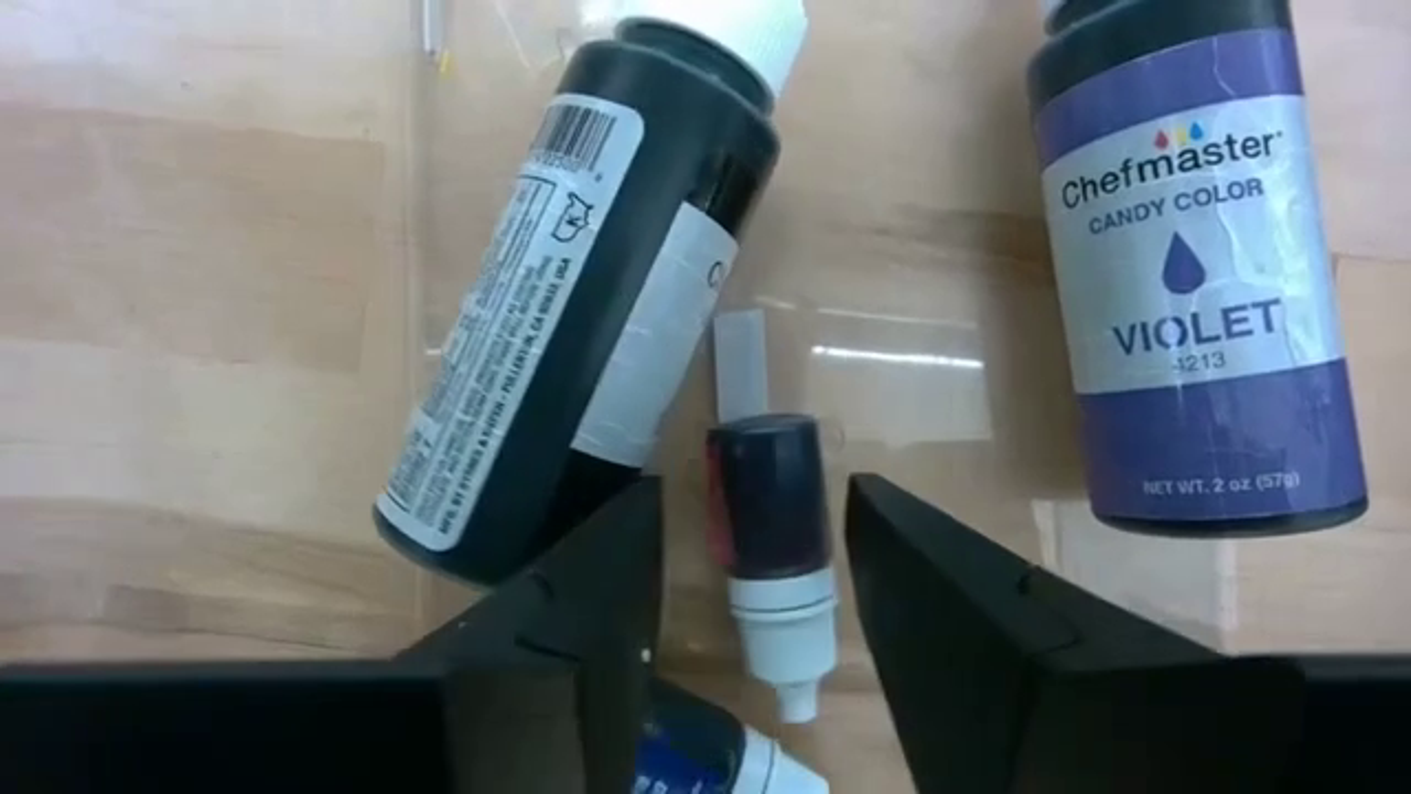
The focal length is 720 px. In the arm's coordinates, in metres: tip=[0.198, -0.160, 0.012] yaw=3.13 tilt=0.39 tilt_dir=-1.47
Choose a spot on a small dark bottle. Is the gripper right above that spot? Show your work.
Small dark bottle: at (768, 530)
Where the gripper would land: (769, 515)
Offset right in the picture ≈ 0.000 m
Offset up in the picture ≈ -0.002 m
Picture right, in the arm's axes = (cos(yaw), sin(yaw)) = (cos(3.13), sin(3.13)) = (-1.000, 0.012)
Picture up, in the arm's axes = (-sin(yaw), cos(yaw)) = (-0.012, -1.000)
Move = offset right × picture right + offset up × picture up = 0.000 × (-1.000, 0.012) + (-0.002) × (-0.012, -1.000) = (0.000, 0.002) m
Target = tip + move = (0.198, -0.160) + (0.000, 0.002) = (0.198, -0.158) m
Distance to move = √(0.000² + 0.002²) = 0.002 m
Lined up (within 0.02 m)? 0.002 < 0.02, so yes
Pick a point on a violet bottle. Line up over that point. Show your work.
Violet bottle: at (1202, 263)
Where the gripper would land: (769, 515)
Offset right in the picture ≈ 0.062 m
Offset up in the picture ≈ 0.037 m
Picture right, in the arm's axes = (cos(yaw), sin(yaw)) = (cos(3.13), sin(3.13)) = (-1.000, 0.012)
Picture up, in the arm's axes = (-sin(yaw), cos(yaw)) = (-0.012, -1.000)
Move = offset right × picture right + offset up × picture up = 0.062 × (-1.000, 0.012) + 0.037 × (-0.012, -1.000) = (-0.062, -0.036) m
Target = tip + move = (0.198, -0.160) + (-0.062, -0.036) = (0.136, -0.196) m
Distance to move = √((-0.062)² + (-0.036)²) = 0.072 m
Lined up to begin with (within 0.02 m)? 0.072 ≥ 0.02, so no
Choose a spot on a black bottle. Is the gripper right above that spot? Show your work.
Black bottle: at (587, 309)
Where the gripper would land: (769, 515)
Offset right in the picture ≈ -0.023 m
Offset up in the picture ≈ 0.029 m
Picture right, in the arm's axes = (cos(yaw), sin(yaw)) = (cos(3.13), sin(3.13)) = (-1.000, 0.012)
Picture up, in the arm's axes = (-sin(yaw), cos(yaw)) = (-0.012, -1.000)
Move = offset right × picture right + offset up × picture up = -0.023 × (-1.000, 0.012) + 0.029 × (-0.012, -1.000) = (0.023, -0.029) m
Target = tip + move = (0.198, -0.160) + (0.023, -0.029) = (0.221, -0.189) m
Distance to move = √(0.023² + (-0.029)²) = 0.037 m
Lined up (within 0.02 m)? 0.037 ≥ 0.02, so no
